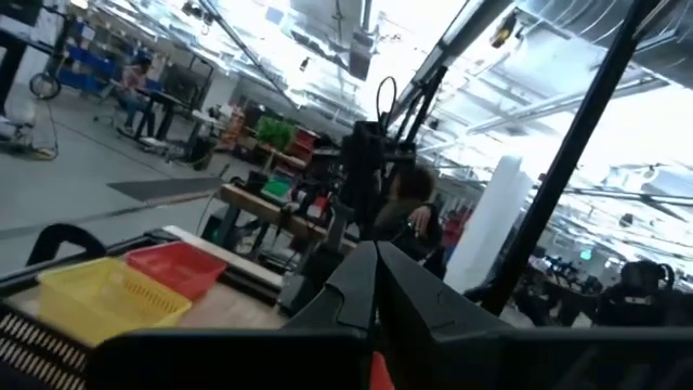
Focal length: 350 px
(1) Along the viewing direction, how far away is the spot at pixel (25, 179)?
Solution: 2.78 metres
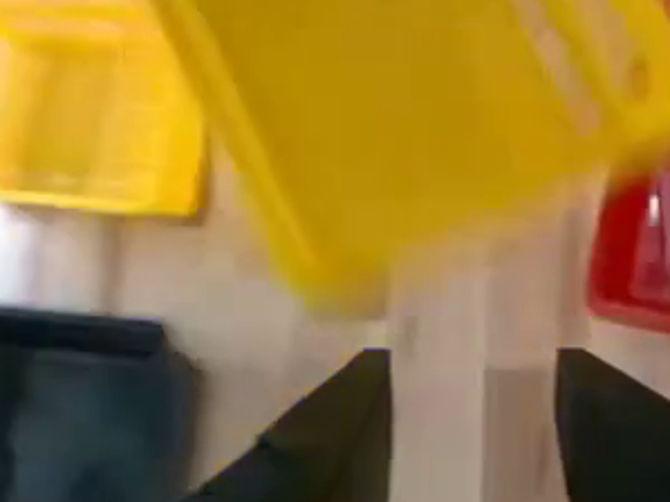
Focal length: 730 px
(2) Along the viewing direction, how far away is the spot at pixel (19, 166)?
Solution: 0.40 metres
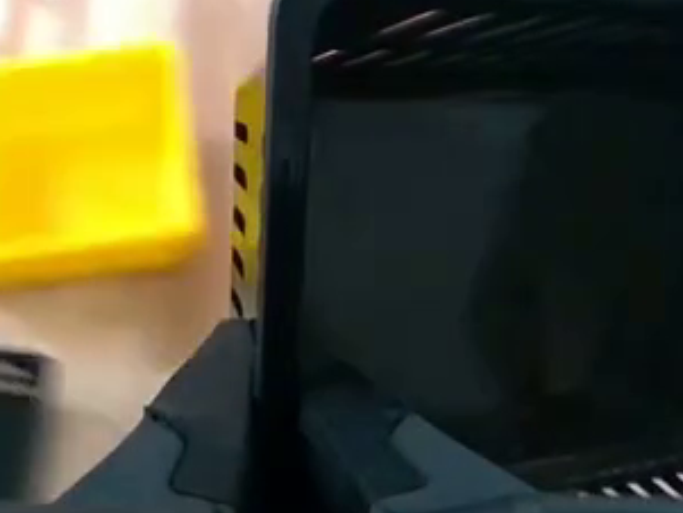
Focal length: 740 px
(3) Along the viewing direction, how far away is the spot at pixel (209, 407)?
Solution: 0.07 metres
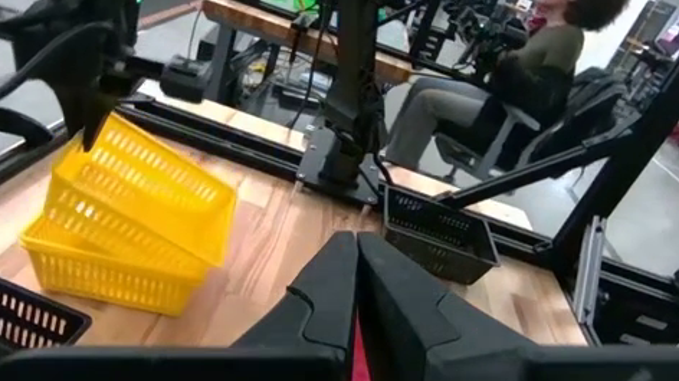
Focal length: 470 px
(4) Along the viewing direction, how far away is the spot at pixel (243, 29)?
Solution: 1.63 metres
